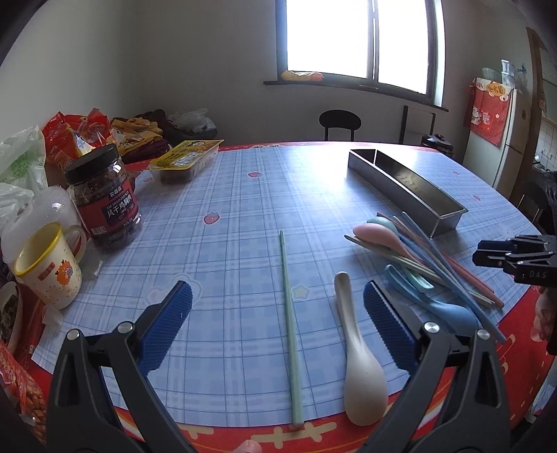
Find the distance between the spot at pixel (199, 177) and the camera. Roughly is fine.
0.43 m.

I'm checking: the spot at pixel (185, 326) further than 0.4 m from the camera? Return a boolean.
False

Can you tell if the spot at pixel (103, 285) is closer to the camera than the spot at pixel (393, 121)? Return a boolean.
True

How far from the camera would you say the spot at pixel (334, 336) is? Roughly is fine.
0.17 m.

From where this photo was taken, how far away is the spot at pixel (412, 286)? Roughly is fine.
0.19 m.

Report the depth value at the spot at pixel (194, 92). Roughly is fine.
1.03 m.

